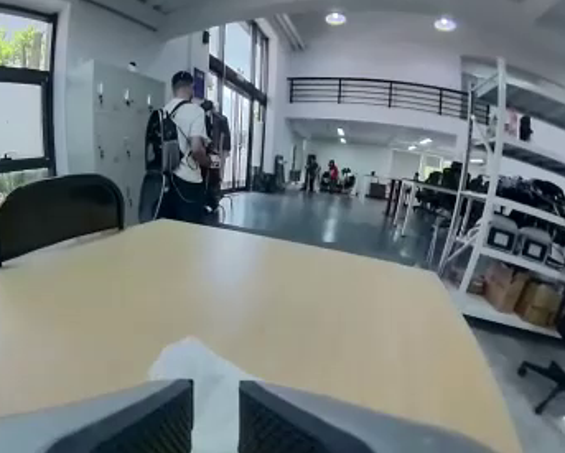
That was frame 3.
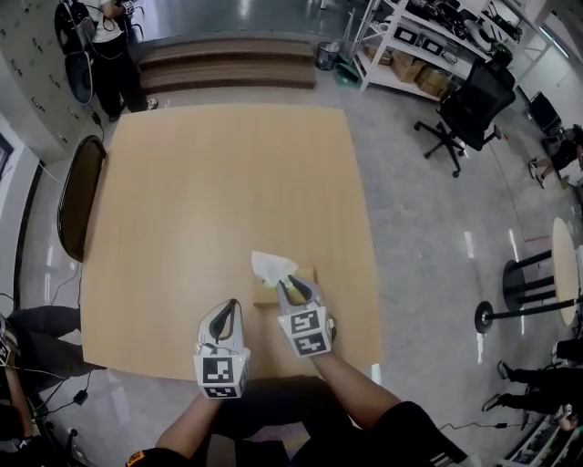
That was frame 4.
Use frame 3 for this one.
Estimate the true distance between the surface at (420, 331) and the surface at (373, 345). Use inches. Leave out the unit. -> 4.5
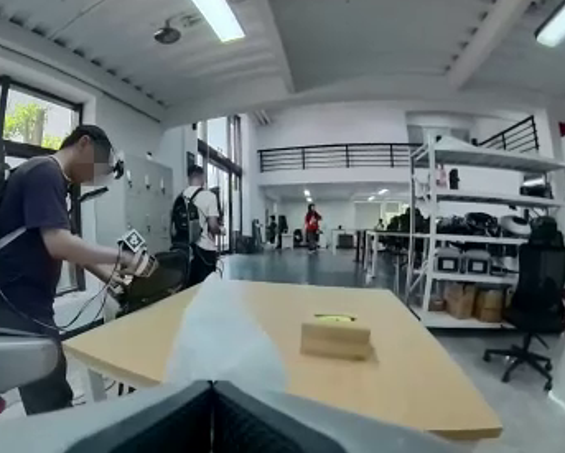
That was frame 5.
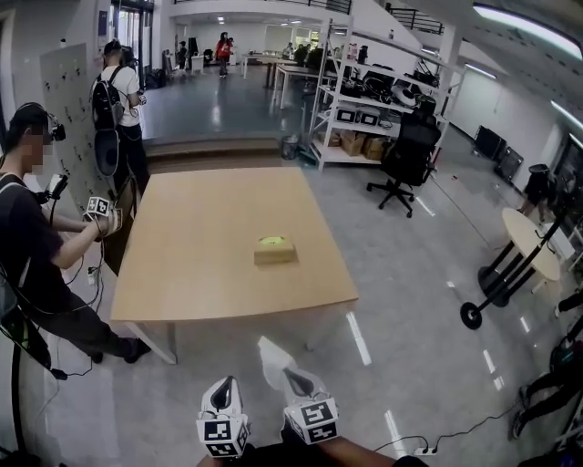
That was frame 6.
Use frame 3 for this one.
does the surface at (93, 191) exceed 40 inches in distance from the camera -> no
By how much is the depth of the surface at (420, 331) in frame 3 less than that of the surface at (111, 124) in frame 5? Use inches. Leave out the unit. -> 72.1
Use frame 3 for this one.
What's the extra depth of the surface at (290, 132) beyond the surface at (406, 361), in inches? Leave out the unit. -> 197.4
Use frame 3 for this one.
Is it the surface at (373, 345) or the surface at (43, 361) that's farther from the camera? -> surface at (373, 345)
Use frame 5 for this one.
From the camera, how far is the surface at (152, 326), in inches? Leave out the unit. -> 25.6
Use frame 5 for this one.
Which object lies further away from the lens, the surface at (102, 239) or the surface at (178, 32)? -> surface at (102, 239)
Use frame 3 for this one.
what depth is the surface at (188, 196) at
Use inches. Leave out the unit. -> 66.3
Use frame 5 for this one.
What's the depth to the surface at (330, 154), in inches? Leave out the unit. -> 201.6
